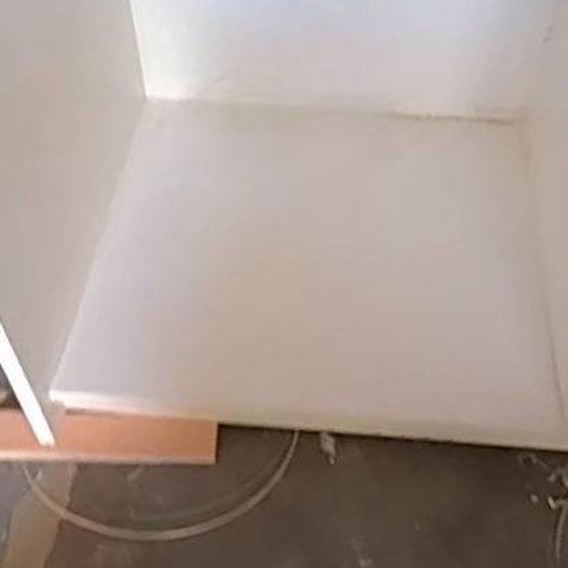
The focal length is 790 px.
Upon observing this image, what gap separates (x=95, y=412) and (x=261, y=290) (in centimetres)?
23.6

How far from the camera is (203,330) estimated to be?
937 millimetres

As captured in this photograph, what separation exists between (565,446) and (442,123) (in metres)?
0.493

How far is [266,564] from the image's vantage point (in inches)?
32.28

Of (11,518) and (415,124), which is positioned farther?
(415,124)

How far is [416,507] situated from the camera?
0.848 metres

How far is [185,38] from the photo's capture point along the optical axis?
1.064 meters

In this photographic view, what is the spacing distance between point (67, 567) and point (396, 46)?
2.445 ft

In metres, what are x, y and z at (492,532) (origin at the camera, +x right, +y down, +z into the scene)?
(0.220, 0.261, 0.834)

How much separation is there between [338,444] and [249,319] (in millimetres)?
178

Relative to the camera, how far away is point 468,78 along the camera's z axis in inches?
42.23

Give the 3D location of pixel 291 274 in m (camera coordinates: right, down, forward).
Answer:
(0.010, -0.012, 0.942)

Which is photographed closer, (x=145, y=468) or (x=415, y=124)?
(x=145, y=468)

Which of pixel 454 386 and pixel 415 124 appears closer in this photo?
pixel 454 386

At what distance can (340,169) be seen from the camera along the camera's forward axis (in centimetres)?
99.0

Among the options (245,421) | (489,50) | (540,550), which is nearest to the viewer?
(540,550)

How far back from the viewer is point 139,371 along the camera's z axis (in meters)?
0.919

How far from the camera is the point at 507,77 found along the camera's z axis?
41.93 inches

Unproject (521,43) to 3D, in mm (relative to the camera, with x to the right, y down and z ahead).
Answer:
(315, -319, 1027)

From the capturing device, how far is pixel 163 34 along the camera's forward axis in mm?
1060

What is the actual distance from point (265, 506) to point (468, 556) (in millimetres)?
219

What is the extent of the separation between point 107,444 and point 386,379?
0.321 m

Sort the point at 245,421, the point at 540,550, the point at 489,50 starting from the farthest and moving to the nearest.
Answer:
the point at 489,50 > the point at 245,421 > the point at 540,550
